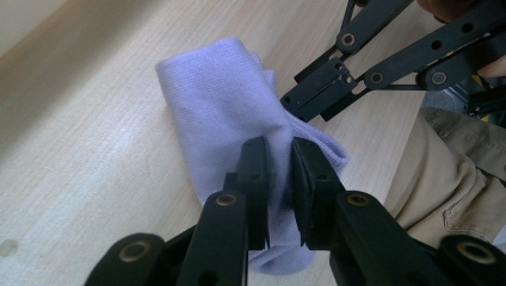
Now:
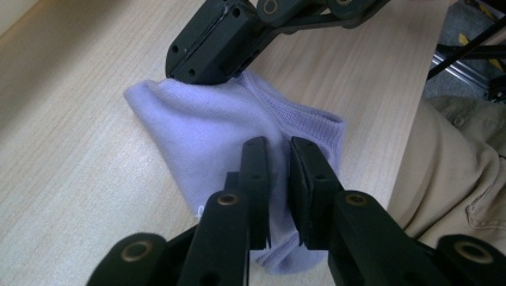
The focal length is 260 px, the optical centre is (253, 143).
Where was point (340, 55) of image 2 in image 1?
[352, 66]
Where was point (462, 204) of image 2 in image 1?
[440, 209]
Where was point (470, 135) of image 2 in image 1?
[453, 147]
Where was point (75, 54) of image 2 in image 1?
[112, 44]
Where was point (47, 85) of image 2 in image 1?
[84, 71]
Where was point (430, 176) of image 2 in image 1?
[415, 182]
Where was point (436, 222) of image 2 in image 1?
[416, 223]
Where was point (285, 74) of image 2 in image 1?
hidden
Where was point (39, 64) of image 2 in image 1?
[78, 51]
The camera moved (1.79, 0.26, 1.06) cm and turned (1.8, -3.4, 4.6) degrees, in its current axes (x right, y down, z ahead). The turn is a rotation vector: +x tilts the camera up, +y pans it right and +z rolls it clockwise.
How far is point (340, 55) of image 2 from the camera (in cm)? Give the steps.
In image 1: (352, 66)
Lens distortion: small
Without the rotation = (352, 66) rotated by (-1.8, 3.4, -4.6) degrees = (363, 65)
Parallax in x = 363 - 340 = 23 px
Pixels from centre = 363 - 253 = 110 px
Depth = (focal length × move right - pixels from centre × move ahead) / parallax = (260 × 1.79 - 110 × 1.06) / 23 = (465.4 - 116.6) / 23 = 348.8 / 23 = 15.2 cm
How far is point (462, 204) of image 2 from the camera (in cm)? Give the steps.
In image 1: (440, 209)
Lens distortion: small
Without the rotation = (440, 209) rotated by (-1.8, 3.4, -4.6) degrees = (471, 204)
Parallax in x = 471 - 462 = 9 px, too small to triangulate
Depth by eye ≈ 22.6 cm
